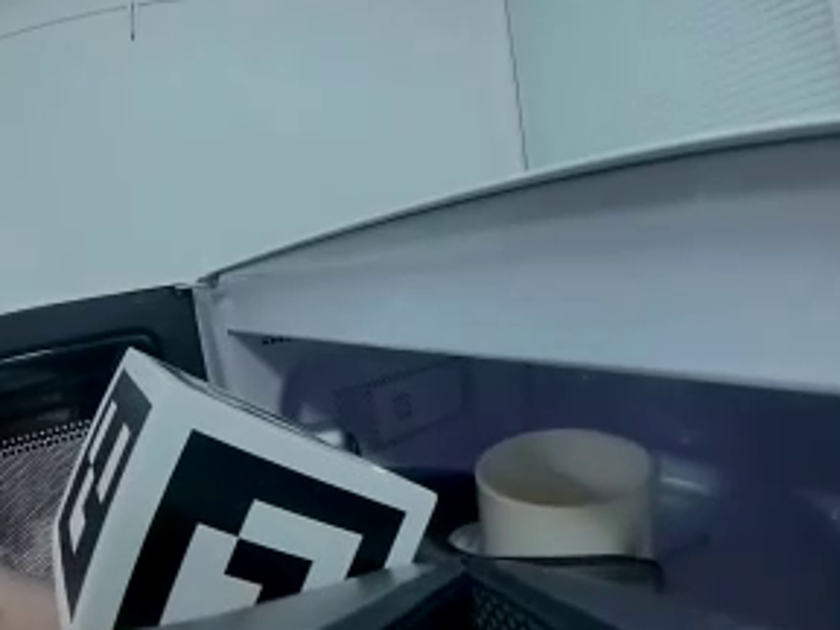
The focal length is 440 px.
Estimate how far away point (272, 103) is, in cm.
150.2
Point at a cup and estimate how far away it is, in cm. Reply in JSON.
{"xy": [564, 488], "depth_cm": 22.2}
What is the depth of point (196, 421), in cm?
7.7
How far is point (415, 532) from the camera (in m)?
0.101
